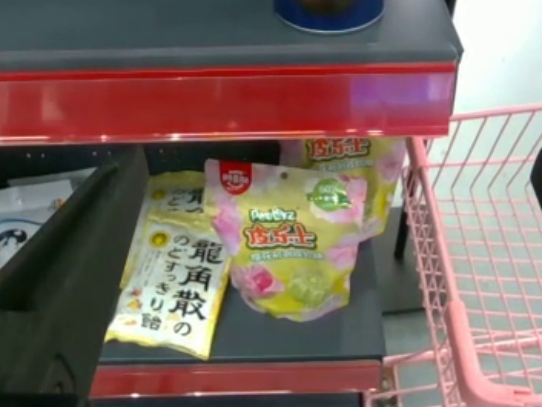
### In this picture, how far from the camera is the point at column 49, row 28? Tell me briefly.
The point at column 49, row 28 appears at a camera distance of 11.4 inches.

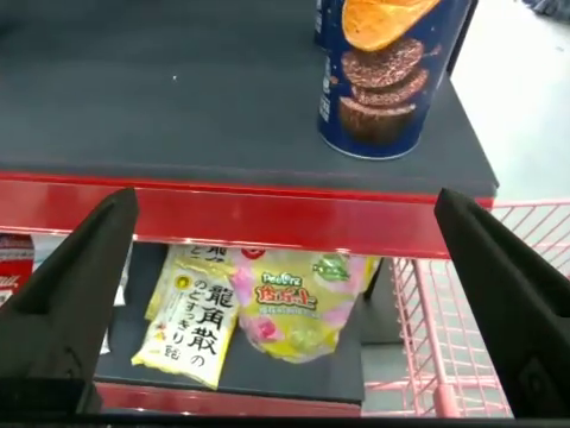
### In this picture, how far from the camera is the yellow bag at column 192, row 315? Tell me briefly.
The yellow bag at column 192, row 315 appears at a camera distance of 23.6 inches.

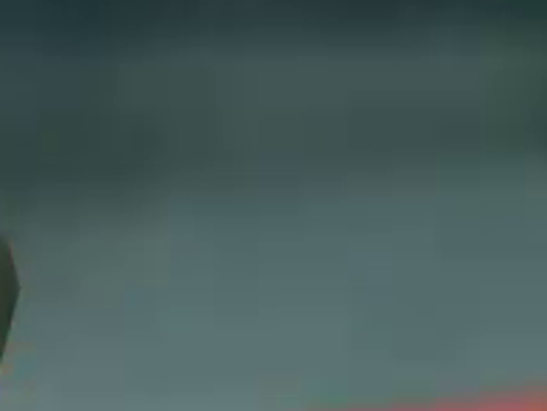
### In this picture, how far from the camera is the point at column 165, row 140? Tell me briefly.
The point at column 165, row 140 appears at a camera distance of 18.3 inches.

